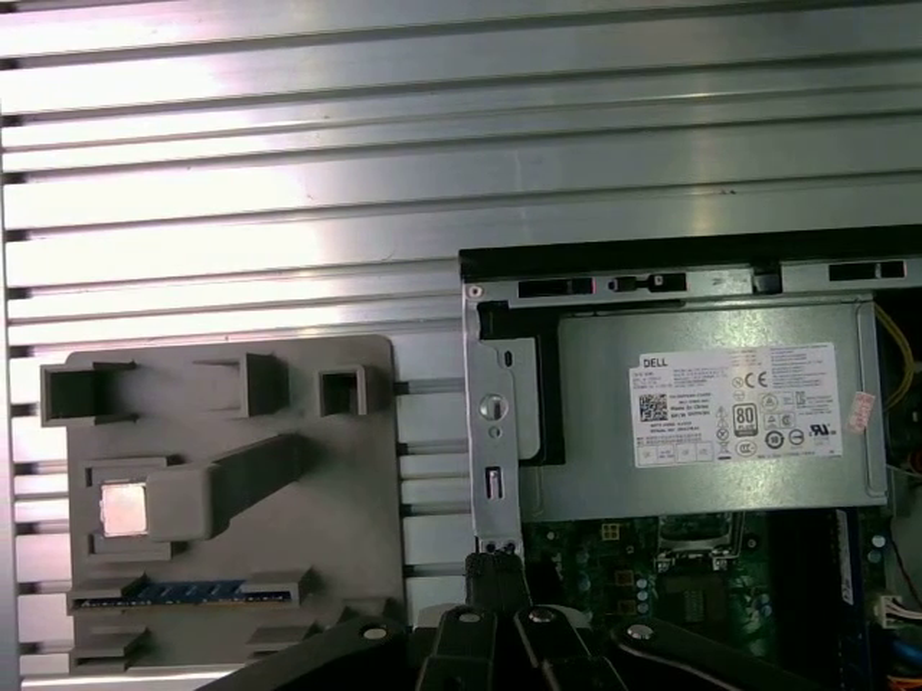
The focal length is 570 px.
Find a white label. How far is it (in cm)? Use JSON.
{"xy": [706, 418], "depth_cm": 21.2}
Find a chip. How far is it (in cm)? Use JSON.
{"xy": [124, 508], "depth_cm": 35.8}
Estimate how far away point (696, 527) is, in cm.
34.5
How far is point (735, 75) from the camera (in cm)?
37.5
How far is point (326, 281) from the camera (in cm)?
37.9
